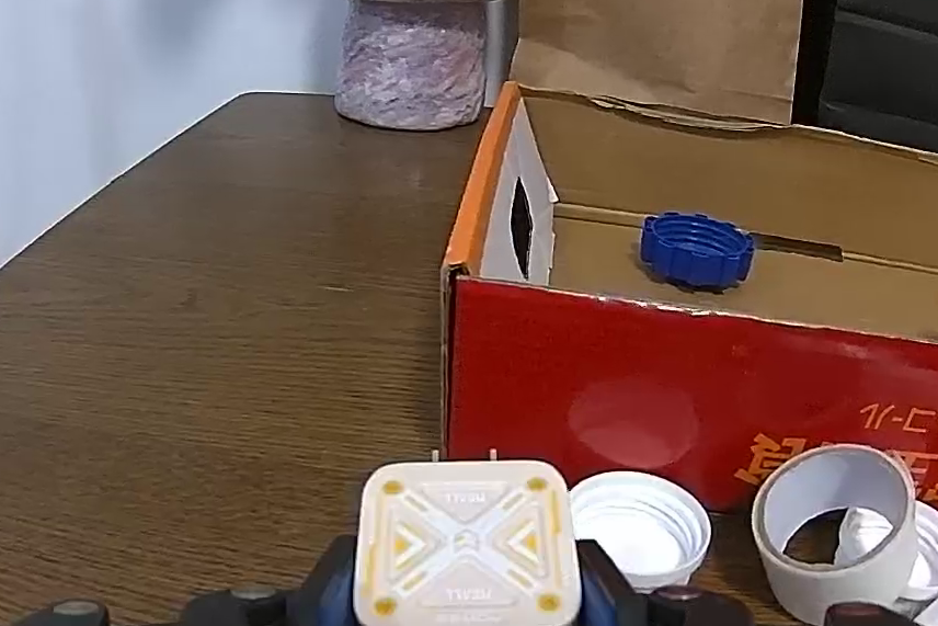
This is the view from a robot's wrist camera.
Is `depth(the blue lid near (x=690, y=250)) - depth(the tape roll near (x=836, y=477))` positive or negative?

Positive

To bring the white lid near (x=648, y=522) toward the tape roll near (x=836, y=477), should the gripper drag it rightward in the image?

Yes

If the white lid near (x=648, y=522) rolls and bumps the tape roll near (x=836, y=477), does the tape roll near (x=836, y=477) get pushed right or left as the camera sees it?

Right

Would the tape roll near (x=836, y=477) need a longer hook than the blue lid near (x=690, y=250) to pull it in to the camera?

No

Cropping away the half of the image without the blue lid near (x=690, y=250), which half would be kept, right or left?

Right

